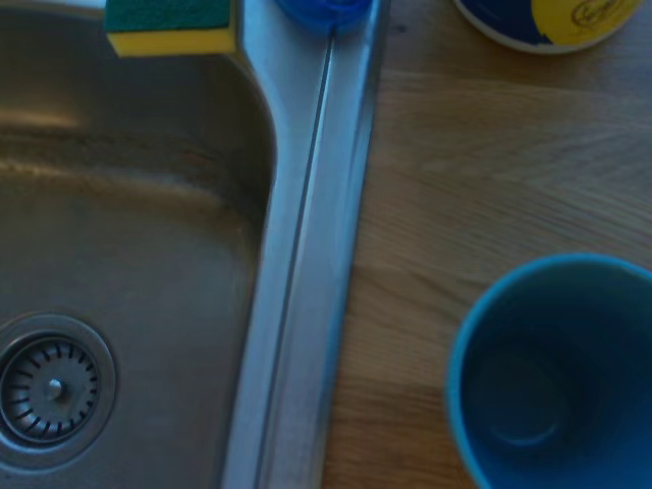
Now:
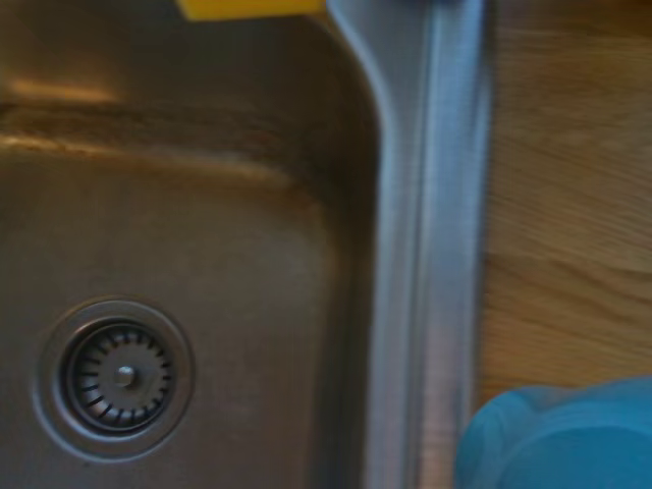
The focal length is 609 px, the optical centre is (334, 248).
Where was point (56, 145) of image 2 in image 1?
[6, 165]
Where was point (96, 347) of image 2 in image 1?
[29, 361]
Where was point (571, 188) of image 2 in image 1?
[434, 211]
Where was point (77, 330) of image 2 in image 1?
[11, 342]
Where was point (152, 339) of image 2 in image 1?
[83, 353]
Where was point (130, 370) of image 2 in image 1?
[59, 383]
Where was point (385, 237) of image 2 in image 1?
[266, 248]
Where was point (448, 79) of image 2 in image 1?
[331, 111]
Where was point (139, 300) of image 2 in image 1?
[72, 314]
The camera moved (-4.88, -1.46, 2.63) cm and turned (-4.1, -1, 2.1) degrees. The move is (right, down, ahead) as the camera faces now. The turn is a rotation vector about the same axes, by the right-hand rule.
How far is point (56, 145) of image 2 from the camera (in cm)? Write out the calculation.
Same point in image 1: (6, 165)
Lens distortion: small
Without the rotation = (6, 165) rotated by (4.1, 1, -2.1) degrees = (12, 133)
Shift in x = 12 − 56 = -44 px
Pixels from centre = 12 − 334 = -322 px
Depth = (focal length × move right − pixels from centre × move ahead) / shift = (609 × (-4.88) − (-322) × 2.63) / (-44) = (-2971.92 − (-846.86)) / (-44) = -2125.06 / (-44) = 48.3 cm
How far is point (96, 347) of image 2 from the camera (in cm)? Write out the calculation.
Same point in image 1: (29, 361)
Lens distortion: small
Without the rotation = (29, 361) rotated by (4.1, 1, -2.1) degrees = (49, 326)
Shift in x = 49 − 96 = -47 px
Pixels from centre = 49 − 334 = -285 px
Depth = (focal length × move right − pixels from centre × move ahead) / shift = (609 × (-4.88) − (-285) × 2.63) / (-47) = (-2971.92 − (-749.55)) / (-47) = -2222.37 / (-47) = 47.3 cm
